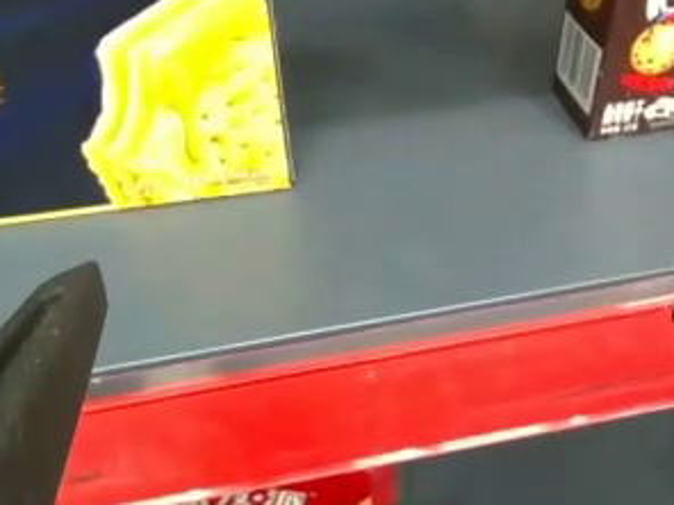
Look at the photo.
### Range to the dark blue cracker box located at column 19, row 73, in inches?
9.9

### Check whether the distance from the camera to pixel column 83, row 490 exceeds 20 in.
No.

### Give me the depth of pixel column 404, row 483. Measure in inches.
24.9

### How far away does pixel column 420, row 39 sit from the point where this was shot, in inches?
14.7

### Measure how far pixel column 420, row 39 and the dark blue cracker box located at column 19, row 73 are from each other. Measure in inches.
7.7

### how far away is pixel column 440, row 419 from the camera in this shot
Measure in inches.
9.5

### Looking at this photo, what's the depth of pixel column 187, row 46, in inches?
9.9

### How much distance separates the camera from pixel column 340, row 351, in inches?
9.2

